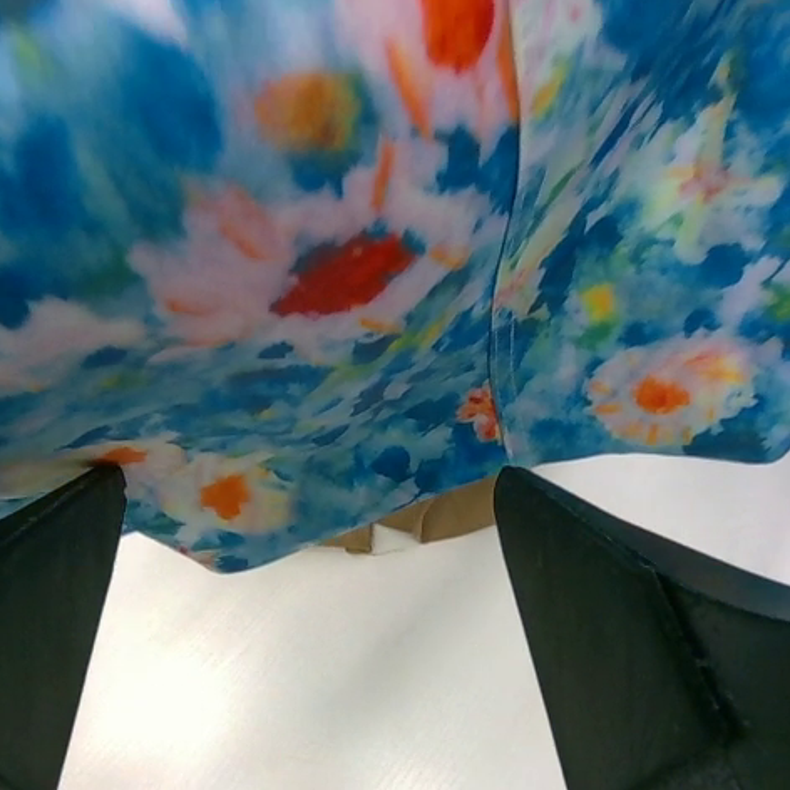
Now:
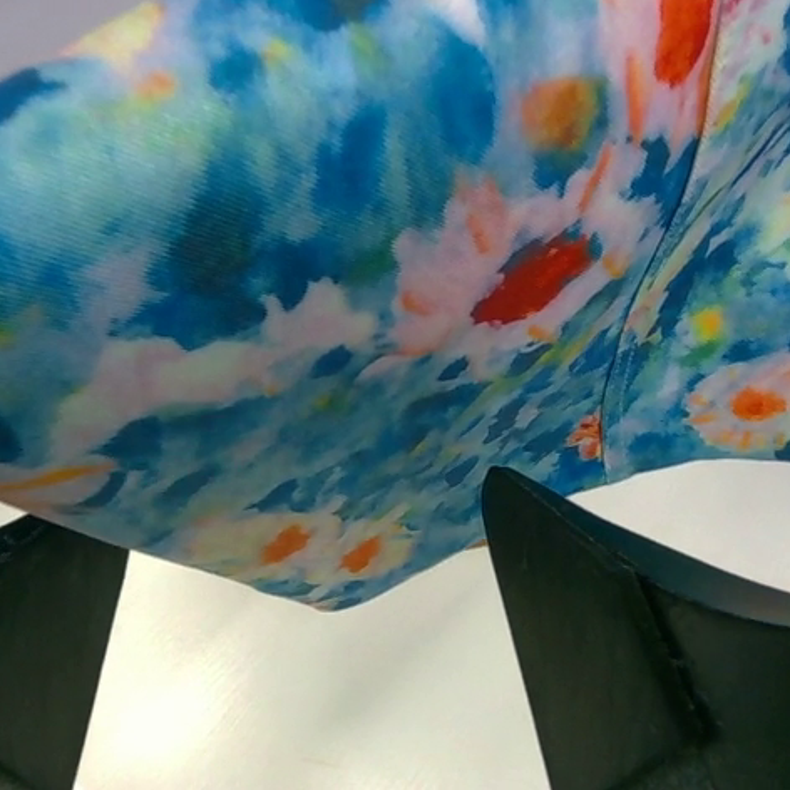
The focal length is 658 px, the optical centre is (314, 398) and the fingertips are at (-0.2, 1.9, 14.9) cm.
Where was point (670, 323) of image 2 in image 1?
[557, 300]
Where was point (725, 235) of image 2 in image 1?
[603, 210]
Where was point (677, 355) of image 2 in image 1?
[570, 335]
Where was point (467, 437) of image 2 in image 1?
[329, 414]
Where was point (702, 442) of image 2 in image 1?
[608, 435]
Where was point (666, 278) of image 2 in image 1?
[538, 256]
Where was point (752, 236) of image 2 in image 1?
[635, 211]
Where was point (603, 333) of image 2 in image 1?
[465, 314]
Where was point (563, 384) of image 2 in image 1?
[430, 362]
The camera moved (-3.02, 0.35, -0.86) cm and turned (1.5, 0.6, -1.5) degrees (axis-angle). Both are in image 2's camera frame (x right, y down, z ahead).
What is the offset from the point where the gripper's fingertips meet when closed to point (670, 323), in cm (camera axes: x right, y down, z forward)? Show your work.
Match in image 1: (557, 300)
Lens distortion: small
Corrected for the turn = (557, 300) rotated by (-1.5, -0.6, 1.5) degrees = (551, 324)
Parallax in x = 551 - 670 = -119 px
Pixels from centre = 551 - 314 = 237 px
Depth = (focal length × move right - pixels from centre × move ahead) / parallax = (658 × (-3.02) - 237 × (-0.86)) / (-119) = (-1987.16 - (-203.82)) / (-119) = -1783.34 / (-119) = 15.0 cm
Right of the camera = (x - centre x) × depth / focal length = (670 - 314) × 15.0 / 658 = 8.1 cm
Down from the camera = (y - centre y) × depth / focal length = (323 - 398) × 15.0 / 658 = -1.7 cm
From the fingertips = (right, down, depth) - fingertips = (8.1, -1.7, 15.0) - (-0.2, 1.9, 14.9) = (8.3, -3.6, 0.1) cm
Between the fingers? no
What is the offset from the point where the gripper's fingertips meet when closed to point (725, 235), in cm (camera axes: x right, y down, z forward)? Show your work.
Match in image 1: (603, 210)
Lens distortion: small
Corrected for the turn = (603, 210) rotated by (-1.5, -0.6, 1.5) degrees = (597, 237)
Parallax in x = 597 - 725 = -128 px
Pixels from centre = 597 - 314 = 283 px
Depth = (focal length × move right - pixels from centre × move ahead) / parallax = (658 × (-3.02) - 283 × (-0.86)) / (-128) = (-1987.16 - (-243.38)) / (-128) = -1743.78 / (-128) = 13.6 cm
Right of the camera ≈ 8.6 cm
Down from the camera ≈ -3.5 cm
From the fingertips = (right, down, depth) - fingertips = (8.6, -3.5, 13.6) - (-0.2, 1.9, 14.9) = (8.8, -5.4, -1.3) cm
Between the fingers? no
